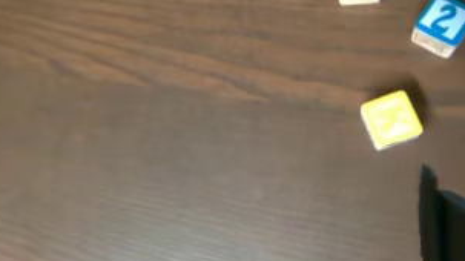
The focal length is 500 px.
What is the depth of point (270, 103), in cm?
39.0
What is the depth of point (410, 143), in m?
0.35
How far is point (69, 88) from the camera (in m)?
0.45
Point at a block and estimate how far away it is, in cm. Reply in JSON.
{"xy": [447, 19], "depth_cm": 33.5}
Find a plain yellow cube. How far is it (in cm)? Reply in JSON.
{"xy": [393, 123], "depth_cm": 33.0}
